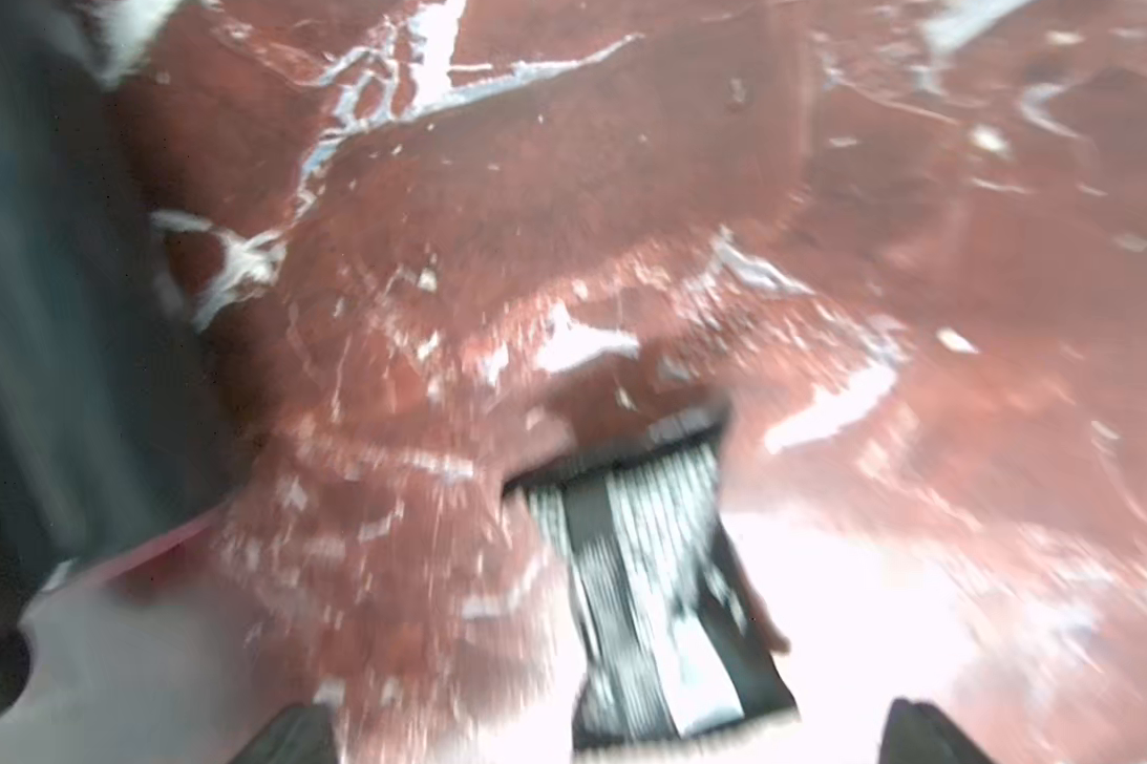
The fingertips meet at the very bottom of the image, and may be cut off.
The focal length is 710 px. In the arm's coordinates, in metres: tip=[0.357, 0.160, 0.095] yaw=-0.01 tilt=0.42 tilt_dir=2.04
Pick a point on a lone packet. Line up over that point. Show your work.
Lone packet: at (648, 600)
Going straight down, the gripper lands at: (658, 577)
Error right in the picture ≈ -0.002 m
Error up in the picture ≈ -0.005 m
Picture right, in the arm's axes = (cos(yaw), sin(yaw)) = (cos(-0.01), sin(-0.01)) = (1.000, -0.010)
Picture up, in the arm's axes = (-sin(yaw), cos(yaw)) = (0.010, 1.000)
Move = error right × picture right + error up × picture up = -0.002 × (1.000, -0.010) + (-0.005) × (0.010, 1.000) = (-0.002, -0.005) m
Target = tip + move = (0.357, 0.160) + (-0.002, -0.005) = (0.355, 0.155) m
Distance to move = √((-0.002)² + (-0.005)²) = 0.005 m
Lined up to begin with (within 0.02 m)? 0.005 < 0.02, so yes
